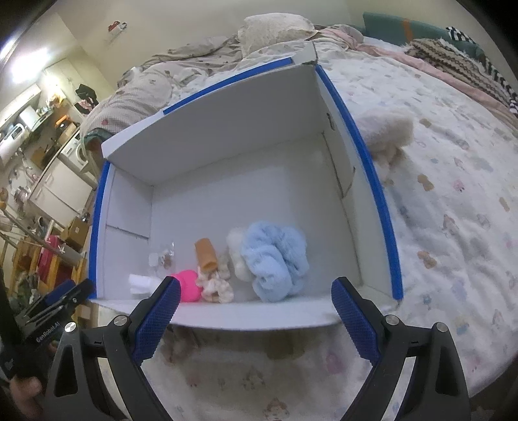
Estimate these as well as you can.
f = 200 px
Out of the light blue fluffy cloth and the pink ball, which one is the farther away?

the pink ball

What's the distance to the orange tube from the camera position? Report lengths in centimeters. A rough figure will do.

24 centimeters

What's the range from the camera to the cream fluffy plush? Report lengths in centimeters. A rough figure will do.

19 centimeters

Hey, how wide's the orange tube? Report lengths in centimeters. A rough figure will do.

3 centimeters

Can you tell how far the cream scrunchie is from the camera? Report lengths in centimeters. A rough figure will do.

23 centimeters

